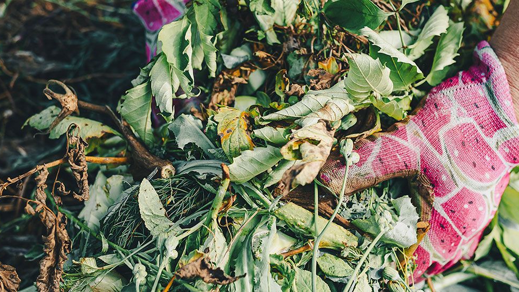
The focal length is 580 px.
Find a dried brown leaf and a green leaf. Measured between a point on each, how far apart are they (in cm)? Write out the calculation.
Dried brown leaf: pixel (78, 162), depth ≈ 37.8 cm
Green leaf: pixel (64, 124), depth ≈ 41.4 cm
Offset in the image plane ≈ 3.4 cm
Depth offset = 41.4 − 37.8 = 3.6 cm
Total distance = √(offset in the image plane² + depth offset²) = √(3.4² + 3.6²) = 5.0 cm
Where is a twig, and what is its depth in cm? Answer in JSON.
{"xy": [126, 132], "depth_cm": 41.2}
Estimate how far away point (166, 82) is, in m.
0.393
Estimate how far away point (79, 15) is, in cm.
62.9
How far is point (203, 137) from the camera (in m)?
0.390
